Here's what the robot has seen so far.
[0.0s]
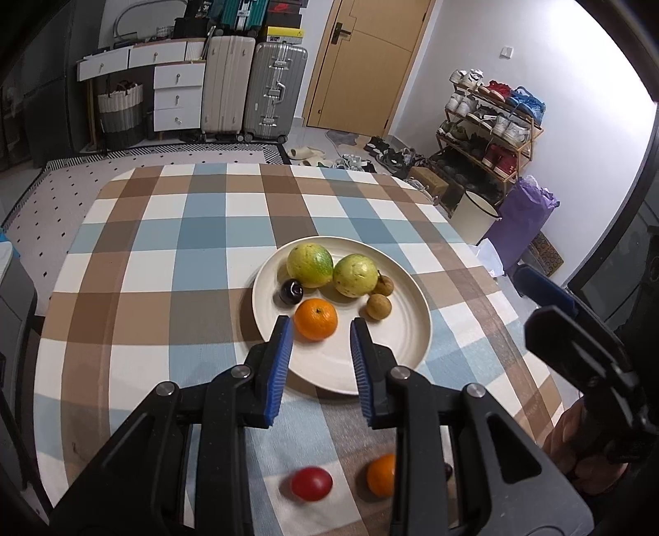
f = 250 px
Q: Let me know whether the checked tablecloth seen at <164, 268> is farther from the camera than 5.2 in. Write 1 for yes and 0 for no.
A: 1
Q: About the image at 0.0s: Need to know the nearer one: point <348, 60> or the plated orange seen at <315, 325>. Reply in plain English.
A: I'd say the plated orange seen at <315, 325>.
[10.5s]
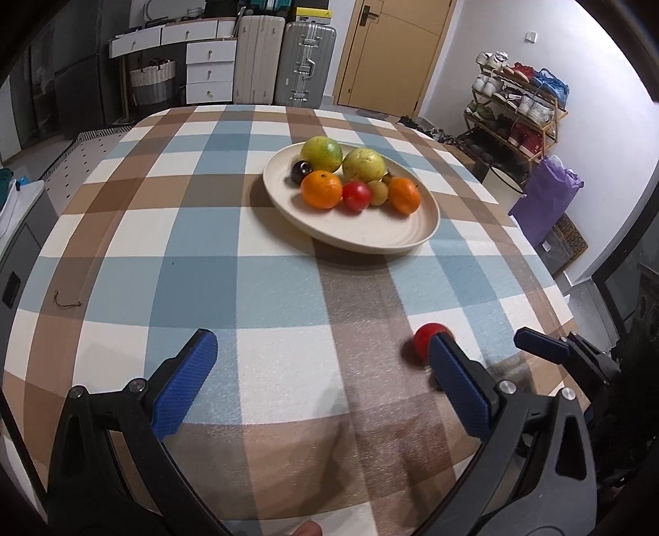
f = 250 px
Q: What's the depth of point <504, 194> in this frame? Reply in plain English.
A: It's about 42.5 in away.
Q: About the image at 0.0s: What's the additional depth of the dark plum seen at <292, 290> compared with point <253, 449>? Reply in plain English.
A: About 3.8 in.
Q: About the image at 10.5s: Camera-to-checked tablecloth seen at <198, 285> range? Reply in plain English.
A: Roughly 7.2 in from the viewpoint.
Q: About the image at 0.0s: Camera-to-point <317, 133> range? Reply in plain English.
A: Somewhere near 86.7 in.
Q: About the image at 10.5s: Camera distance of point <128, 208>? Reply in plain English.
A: Estimated at 8.6 in.
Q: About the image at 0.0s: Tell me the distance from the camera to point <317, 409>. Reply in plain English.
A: Somewhere near 8.0 in.
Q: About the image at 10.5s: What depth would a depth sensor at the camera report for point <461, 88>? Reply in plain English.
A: Roughly 69.8 in.
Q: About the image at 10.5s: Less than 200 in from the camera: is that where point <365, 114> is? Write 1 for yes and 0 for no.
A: 1
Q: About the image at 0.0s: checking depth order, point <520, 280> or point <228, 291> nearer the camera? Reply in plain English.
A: Should be point <520, 280>.
